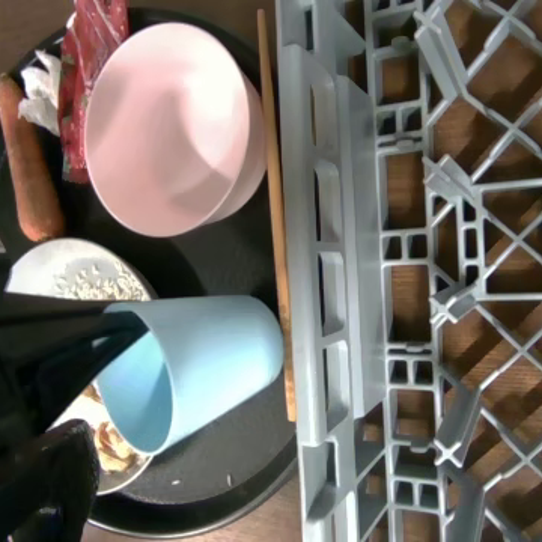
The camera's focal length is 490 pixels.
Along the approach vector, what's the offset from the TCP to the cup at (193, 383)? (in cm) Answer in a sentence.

Counting only the direction the gripper points, the cup at (193, 383) is ahead of the jaw tips by 11.4 cm.

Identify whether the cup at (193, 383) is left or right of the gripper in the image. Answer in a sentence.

In this image, the cup at (193, 383) sits on the gripper's left.

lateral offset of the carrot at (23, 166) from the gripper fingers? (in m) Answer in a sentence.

The lateral move that lines the hand up with the carrot at (23, 166) is 0.224 m left.

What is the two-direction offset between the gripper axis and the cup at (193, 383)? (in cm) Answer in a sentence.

Aligning the claw with the cup at (193, 383) in the gripper's frame takes 6.2 cm left and 7.2 cm down.

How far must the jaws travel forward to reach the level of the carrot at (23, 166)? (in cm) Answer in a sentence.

The approach-axis offset between the TCP and the carrot at (23, 166) is 28.3 cm.

